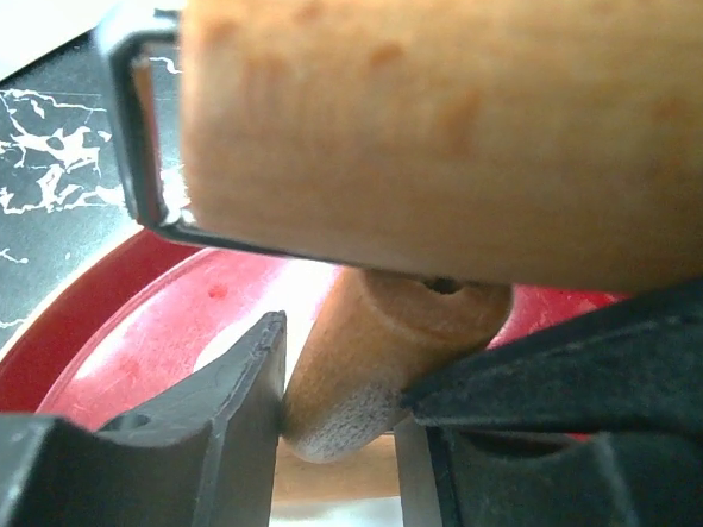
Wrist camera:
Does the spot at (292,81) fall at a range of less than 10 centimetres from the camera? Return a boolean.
True
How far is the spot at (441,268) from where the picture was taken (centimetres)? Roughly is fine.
6
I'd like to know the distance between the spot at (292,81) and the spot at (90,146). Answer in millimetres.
225
